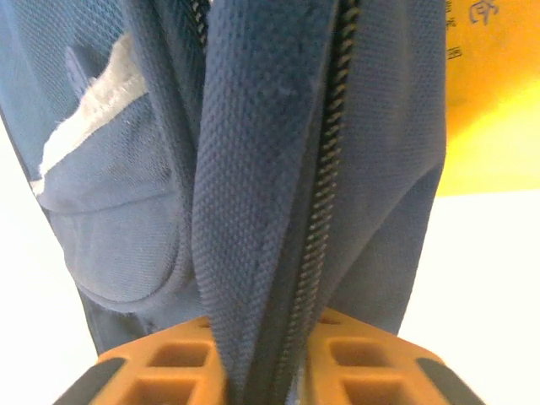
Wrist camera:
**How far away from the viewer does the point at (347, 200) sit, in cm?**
roughly 6.2 cm

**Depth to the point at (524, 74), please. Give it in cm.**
roughly 9.1 cm

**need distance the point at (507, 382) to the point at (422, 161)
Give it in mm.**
roughly 158 mm

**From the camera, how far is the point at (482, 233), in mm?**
roughly 136 mm

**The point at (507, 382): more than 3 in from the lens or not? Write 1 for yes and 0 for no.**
1

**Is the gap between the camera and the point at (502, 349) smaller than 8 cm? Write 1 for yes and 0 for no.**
0

